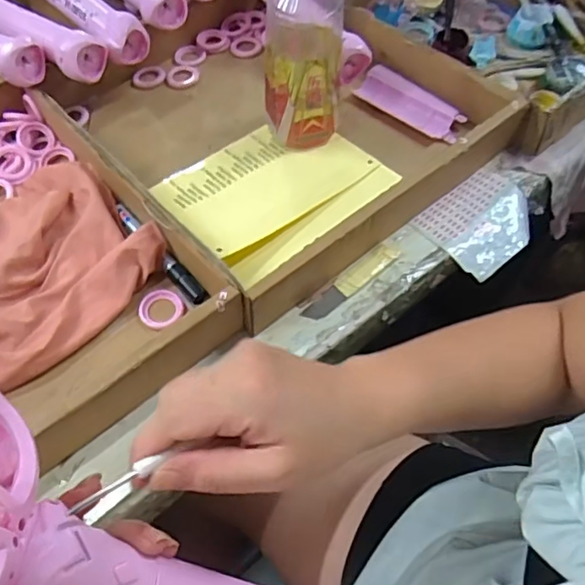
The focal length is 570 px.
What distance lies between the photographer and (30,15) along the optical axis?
1.911 feet

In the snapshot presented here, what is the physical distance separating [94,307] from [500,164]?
1.357ft

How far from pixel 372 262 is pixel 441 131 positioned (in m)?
0.179

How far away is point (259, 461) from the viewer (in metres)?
0.259

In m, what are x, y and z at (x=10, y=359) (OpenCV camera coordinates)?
(-0.217, 0.051, 0.420)

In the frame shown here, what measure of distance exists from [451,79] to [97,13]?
0.372 metres

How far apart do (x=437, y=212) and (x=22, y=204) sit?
0.395 metres

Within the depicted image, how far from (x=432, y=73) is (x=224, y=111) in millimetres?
222

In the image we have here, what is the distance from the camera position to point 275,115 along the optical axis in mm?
561

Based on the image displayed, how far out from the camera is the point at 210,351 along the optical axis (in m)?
0.455

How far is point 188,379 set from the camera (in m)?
0.275

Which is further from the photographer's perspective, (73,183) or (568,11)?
(568,11)

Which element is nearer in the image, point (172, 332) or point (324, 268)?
point (172, 332)

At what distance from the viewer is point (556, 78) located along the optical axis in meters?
0.633

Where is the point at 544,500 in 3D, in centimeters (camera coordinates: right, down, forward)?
(12.4, 10.4, 29.3)

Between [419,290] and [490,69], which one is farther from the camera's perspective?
[490,69]

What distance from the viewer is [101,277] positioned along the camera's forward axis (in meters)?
0.468

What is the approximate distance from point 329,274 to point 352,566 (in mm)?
240

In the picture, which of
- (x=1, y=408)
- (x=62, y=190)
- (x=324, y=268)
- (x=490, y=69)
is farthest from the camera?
(x=490, y=69)

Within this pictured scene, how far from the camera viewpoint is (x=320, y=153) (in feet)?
1.909

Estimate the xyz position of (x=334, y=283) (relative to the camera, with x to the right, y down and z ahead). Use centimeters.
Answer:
(3.5, -0.8, 49.8)

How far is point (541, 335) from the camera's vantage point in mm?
380

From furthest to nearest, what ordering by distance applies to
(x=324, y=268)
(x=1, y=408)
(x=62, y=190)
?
(x=62, y=190) → (x=324, y=268) → (x=1, y=408)
